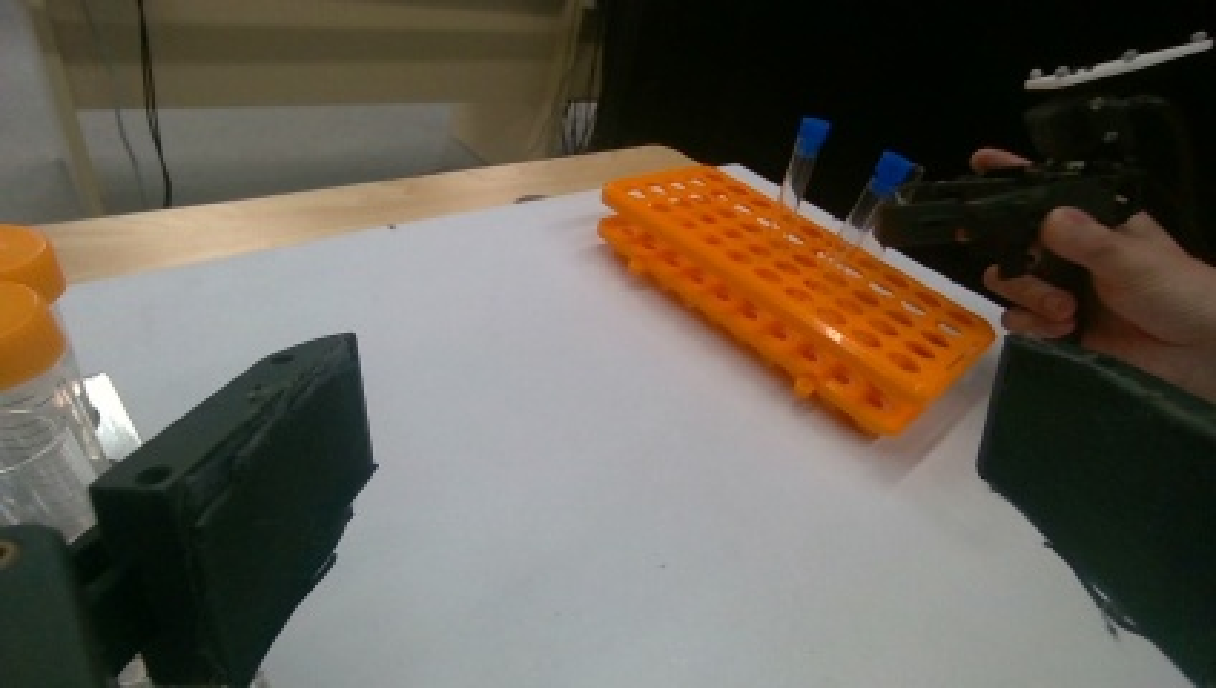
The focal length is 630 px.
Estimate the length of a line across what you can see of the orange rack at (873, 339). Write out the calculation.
Actual size: about 23.8 cm
Opposite edges: (604, 194), (949, 389)
Size in pixels = sqrt((949 - 604)^2 + (389 - 194)^2) = 396 px
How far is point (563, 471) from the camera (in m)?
0.280
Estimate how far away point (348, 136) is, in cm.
209.1
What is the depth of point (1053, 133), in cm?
34.1
